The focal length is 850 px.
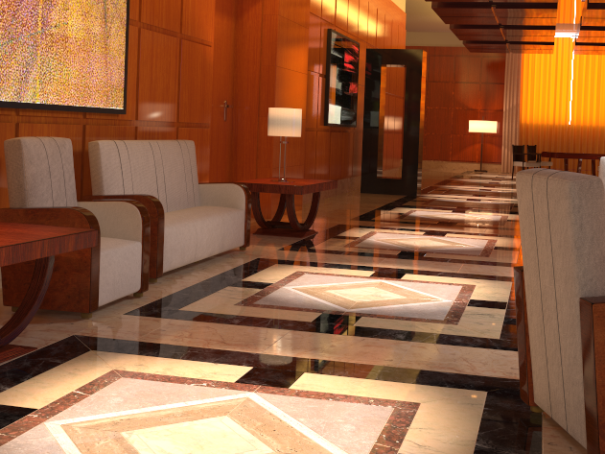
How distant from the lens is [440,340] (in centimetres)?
448

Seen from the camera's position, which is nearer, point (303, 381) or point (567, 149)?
point (303, 381)

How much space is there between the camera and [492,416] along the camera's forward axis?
3.31 metres

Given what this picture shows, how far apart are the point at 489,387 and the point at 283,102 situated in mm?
6949

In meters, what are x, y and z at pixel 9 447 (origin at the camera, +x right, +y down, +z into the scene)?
(-0.95, 0.71, 2.91)

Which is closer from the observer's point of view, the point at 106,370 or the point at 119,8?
the point at 106,370

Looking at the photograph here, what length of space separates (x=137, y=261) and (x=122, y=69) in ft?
6.58

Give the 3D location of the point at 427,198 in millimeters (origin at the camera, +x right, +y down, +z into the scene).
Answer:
(2074, -477, 14059)

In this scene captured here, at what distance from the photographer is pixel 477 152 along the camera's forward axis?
2539 centimetres

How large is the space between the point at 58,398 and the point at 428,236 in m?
5.93

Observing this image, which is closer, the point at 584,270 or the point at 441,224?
the point at 584,270

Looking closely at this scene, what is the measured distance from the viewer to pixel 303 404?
134 inches

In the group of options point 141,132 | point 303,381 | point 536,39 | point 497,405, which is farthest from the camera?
point 536,39

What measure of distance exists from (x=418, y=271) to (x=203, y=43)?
322 centimetres

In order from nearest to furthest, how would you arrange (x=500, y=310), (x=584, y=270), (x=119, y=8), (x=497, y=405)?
1. (x=584, y=270)
2. (x=497, y=405)
3. (x=500, y=310)
4. (x=119, y=8)

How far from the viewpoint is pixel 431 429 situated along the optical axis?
3152 millimetres

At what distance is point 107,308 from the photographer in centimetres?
502

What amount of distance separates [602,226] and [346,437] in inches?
45.4

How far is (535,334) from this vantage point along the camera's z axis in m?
3.18

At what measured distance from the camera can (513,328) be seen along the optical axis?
15.7 feet

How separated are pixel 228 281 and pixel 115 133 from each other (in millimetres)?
1598

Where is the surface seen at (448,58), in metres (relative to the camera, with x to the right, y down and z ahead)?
(4.43, -5.12, 25.31)

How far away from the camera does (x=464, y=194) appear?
15.3 m
